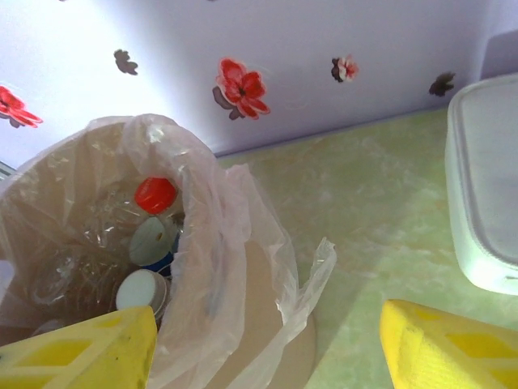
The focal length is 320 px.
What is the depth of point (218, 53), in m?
0.441
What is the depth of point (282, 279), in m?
0.193
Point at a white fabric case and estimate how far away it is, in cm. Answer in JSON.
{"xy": [482, 113], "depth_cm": 33.1}
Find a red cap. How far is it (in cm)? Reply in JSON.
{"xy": [155, 194], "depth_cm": 24.3}
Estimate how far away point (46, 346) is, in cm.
7.0
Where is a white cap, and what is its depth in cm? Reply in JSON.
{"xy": [144, 288], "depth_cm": 24.7}
